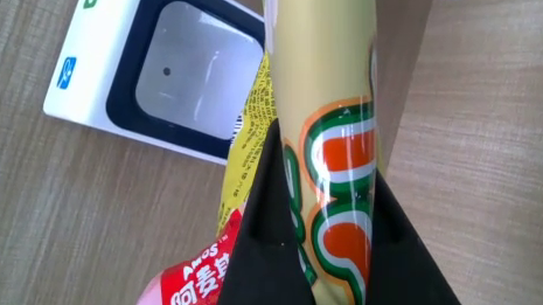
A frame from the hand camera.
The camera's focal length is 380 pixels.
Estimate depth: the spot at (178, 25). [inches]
9.3
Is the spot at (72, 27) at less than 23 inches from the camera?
Yes
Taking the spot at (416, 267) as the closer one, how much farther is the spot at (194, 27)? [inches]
6.6
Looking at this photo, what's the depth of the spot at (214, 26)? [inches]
9.8
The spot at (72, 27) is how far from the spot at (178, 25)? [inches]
2.6
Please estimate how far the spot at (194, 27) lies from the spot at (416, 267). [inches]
8.3
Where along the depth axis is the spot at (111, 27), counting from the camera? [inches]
8.5
